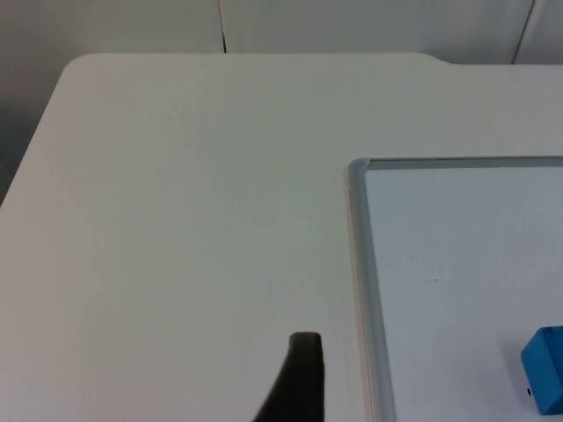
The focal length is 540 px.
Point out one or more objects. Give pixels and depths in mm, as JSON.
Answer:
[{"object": "blue cube", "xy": [547, 370], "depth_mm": 394}]

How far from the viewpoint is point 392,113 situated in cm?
65.5

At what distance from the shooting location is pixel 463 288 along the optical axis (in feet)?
1.593

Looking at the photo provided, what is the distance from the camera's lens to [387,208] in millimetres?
550

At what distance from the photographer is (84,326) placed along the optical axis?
1.509 feet

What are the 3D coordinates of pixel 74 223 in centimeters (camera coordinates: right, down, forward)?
(-20.8, 0.3, 53.6)

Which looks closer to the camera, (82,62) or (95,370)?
(95,370)

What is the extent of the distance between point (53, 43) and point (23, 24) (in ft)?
0.136

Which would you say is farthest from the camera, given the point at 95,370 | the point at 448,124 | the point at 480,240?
the point at 448,124

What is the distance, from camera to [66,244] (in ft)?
1.703

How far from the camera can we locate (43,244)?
0.519 metres

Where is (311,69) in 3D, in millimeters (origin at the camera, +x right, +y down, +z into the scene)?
(36, -202, 720)

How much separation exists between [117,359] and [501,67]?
596 millimetres

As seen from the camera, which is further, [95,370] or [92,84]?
[92,84]

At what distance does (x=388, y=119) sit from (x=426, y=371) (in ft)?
1.063

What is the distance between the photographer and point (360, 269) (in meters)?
0.499

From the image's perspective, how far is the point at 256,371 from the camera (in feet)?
1.426

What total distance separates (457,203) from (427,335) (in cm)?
16.1
